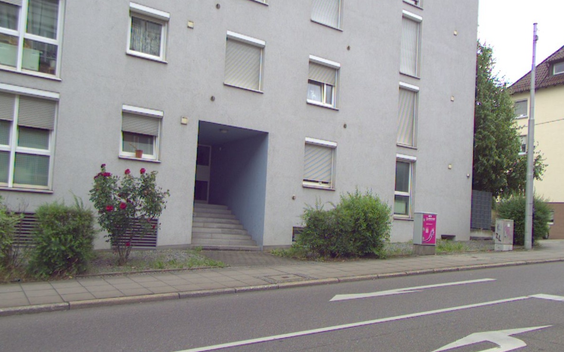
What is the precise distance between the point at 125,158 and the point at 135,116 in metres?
1.20

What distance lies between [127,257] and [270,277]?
147 inches

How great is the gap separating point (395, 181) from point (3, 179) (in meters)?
14.0

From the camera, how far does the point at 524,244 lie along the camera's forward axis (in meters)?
18.4

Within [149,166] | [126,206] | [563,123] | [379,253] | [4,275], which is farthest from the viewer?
[563,123]

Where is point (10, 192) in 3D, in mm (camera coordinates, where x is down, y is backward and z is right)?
(383, -10645, -6508)

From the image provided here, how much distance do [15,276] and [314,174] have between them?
1028 centimetres

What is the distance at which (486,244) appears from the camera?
17477 millimetres

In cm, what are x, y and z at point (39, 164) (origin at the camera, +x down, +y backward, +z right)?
(-27, -1128, -611)

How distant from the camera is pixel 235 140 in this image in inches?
654

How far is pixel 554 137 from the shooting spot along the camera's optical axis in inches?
1490

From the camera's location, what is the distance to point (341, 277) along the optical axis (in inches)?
408

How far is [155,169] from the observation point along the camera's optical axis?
42.1ft

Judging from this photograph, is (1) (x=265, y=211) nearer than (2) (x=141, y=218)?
No

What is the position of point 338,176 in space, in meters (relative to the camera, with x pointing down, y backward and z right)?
(0.03, -16.83, 1.96)

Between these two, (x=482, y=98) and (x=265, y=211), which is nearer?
(x=265, y=211)

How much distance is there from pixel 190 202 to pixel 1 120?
22.0 feet

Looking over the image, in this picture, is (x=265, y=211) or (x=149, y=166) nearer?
(x=149, y=166)

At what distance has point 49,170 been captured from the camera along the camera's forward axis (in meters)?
11.3

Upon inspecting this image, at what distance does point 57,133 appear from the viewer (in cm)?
1133

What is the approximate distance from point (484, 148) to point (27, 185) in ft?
62.6

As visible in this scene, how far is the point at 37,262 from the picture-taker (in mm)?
8704

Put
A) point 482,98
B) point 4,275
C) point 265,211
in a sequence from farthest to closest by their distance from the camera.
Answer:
point 482,98, point 265,211, point 4,275
